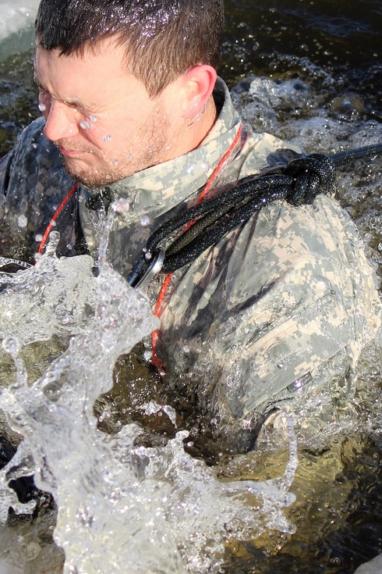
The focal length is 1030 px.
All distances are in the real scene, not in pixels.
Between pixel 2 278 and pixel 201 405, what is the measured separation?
2.62ft

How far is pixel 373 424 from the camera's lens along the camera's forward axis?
2.93 meters

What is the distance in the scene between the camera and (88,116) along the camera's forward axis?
8.29 feet

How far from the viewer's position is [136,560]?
2246 millimetres

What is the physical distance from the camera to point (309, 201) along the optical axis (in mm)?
2557

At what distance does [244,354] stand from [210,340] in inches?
3.7

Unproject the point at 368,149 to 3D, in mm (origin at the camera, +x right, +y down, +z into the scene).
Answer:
(485, -375, 2774)

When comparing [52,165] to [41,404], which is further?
[52,165]

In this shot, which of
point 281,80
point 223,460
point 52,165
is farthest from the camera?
point 281,80

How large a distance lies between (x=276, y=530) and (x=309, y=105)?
2003mm

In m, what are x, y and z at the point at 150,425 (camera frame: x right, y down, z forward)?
(-0.12, 0.39, 2.96)

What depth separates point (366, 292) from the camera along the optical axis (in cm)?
279

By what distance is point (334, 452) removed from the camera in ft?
8.96

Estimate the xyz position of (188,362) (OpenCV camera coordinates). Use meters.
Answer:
(-0.01, 0.19, 2.63)

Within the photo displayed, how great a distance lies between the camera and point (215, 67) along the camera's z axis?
268 centimetres

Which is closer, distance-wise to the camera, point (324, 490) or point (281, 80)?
point (324, 490)

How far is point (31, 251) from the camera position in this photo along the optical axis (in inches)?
129

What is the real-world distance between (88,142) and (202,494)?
908mm

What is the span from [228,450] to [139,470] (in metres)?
0.25

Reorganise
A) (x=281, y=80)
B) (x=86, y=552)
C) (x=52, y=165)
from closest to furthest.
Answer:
(x=86, y=552) → (x=52, y=165) → (x=281, y=80)

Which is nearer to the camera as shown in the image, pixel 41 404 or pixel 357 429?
pixel 41 404

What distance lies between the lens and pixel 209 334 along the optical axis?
2.55m

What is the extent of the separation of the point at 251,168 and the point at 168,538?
0.97 meters
